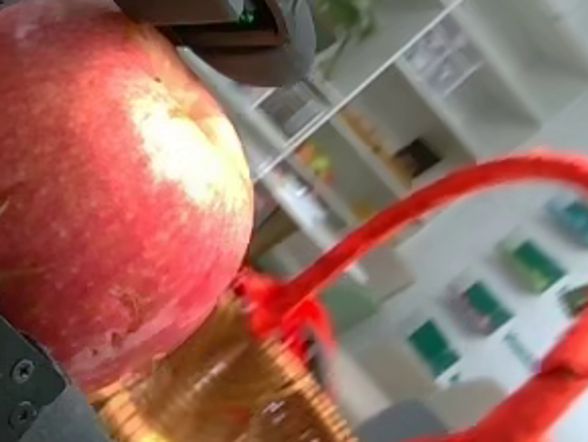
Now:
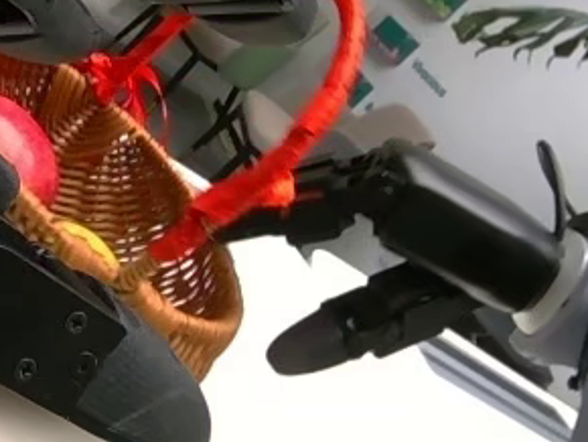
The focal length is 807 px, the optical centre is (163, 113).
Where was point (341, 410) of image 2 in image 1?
out of view
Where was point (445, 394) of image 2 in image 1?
out of view
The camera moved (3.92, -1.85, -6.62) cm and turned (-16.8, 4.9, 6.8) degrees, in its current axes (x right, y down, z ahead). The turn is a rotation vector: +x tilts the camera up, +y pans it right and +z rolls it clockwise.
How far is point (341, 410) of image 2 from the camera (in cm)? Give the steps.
Same point in image 1: out of view, so can't triangulate
Depth by eye: about 56.2 cm
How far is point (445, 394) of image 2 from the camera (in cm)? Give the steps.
Same point in image 1: out of view, so can't triangulate
Depth by eye: about 74.3 cm
